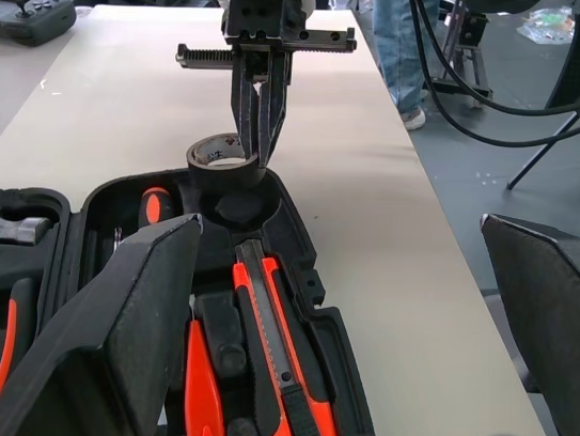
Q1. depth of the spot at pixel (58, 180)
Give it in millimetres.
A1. Somewhere near 359 mm.

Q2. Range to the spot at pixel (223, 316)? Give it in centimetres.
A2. 23.9 cm.

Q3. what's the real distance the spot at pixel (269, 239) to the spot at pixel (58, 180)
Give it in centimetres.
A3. Looks like 20.2 cm.

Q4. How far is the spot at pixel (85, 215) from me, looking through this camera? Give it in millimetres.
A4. Estimated at 283 mm.

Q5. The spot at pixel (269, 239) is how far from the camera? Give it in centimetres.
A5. That's 28.2 cm.

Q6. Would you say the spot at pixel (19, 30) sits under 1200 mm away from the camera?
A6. yes

